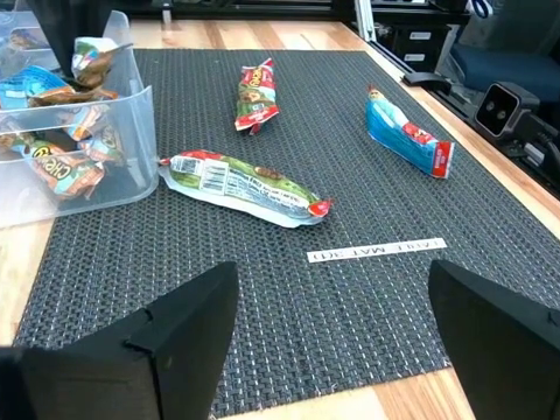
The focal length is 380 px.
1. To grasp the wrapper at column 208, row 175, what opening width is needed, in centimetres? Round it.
Approximately 3 centimetres.
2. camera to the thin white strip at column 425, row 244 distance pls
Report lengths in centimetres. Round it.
Approximately 28 centimetres.
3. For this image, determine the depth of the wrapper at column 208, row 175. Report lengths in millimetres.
Approximately 280 millimetres.
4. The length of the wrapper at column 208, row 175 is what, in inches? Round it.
Approximately 5 inches.
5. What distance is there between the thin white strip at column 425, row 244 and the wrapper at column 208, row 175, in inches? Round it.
Approximately 7 inches.
